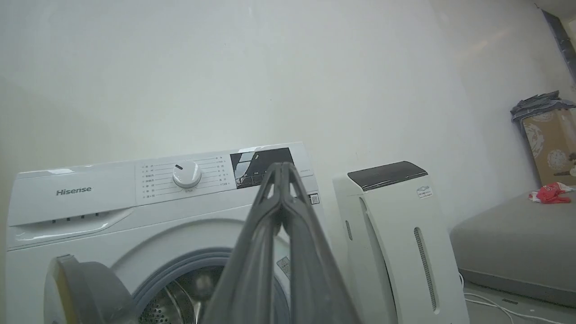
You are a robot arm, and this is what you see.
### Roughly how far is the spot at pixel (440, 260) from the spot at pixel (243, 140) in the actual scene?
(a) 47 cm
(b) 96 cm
b

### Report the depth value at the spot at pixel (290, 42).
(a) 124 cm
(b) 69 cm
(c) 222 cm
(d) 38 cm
a

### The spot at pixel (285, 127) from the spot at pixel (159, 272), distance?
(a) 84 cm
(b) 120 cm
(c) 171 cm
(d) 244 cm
a

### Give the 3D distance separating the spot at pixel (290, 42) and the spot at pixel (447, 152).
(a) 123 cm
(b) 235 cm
a

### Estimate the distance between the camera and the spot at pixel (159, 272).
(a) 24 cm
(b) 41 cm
b

